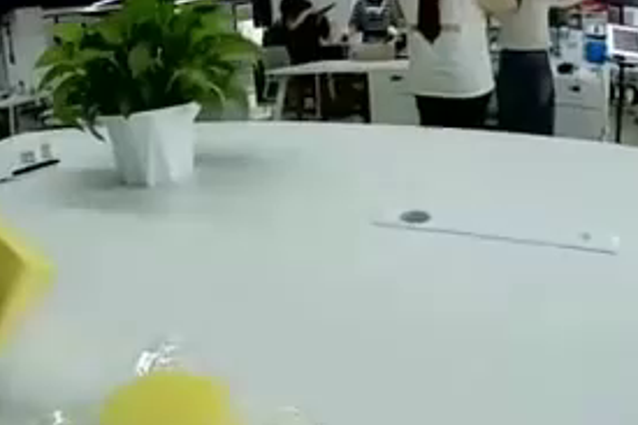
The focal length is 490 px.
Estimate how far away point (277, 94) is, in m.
4.027
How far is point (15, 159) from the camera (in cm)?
119.7
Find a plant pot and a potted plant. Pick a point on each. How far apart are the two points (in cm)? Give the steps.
Plant pot: pixel (151, 142), depth ≈ 76.7 cm
Potted plant: pixel (138, 73), depth ≈ 66.8 cm
Gap across the image ≈ 8.6 cm
Depth gap = 76.7 − 66.8 = 9.9 cm
Total distance = √(gap across the image² + depth gap²) = √(8.6² + 9.9²) = 13.1 cm
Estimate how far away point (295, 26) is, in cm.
417.4
